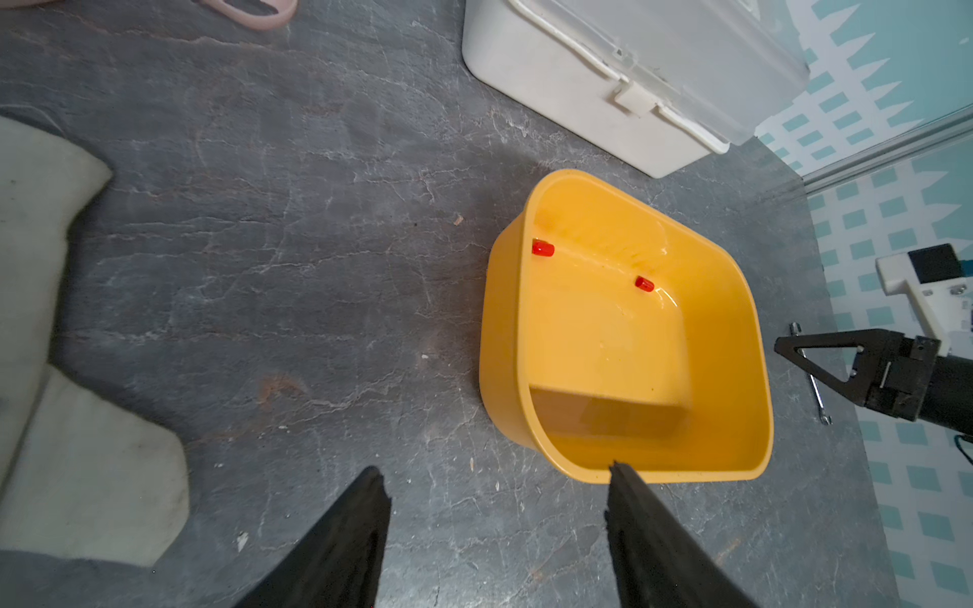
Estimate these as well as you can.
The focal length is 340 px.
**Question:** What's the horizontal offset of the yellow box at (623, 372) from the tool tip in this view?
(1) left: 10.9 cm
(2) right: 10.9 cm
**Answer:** (2)

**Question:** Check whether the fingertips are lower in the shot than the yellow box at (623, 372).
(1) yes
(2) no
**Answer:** (1)

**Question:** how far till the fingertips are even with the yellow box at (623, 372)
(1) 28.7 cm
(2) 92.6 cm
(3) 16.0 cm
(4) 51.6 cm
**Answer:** (3)

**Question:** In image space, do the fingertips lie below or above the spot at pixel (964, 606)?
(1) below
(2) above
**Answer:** (2)

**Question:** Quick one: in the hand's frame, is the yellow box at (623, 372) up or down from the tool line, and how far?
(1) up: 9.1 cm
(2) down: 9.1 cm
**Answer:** (2)

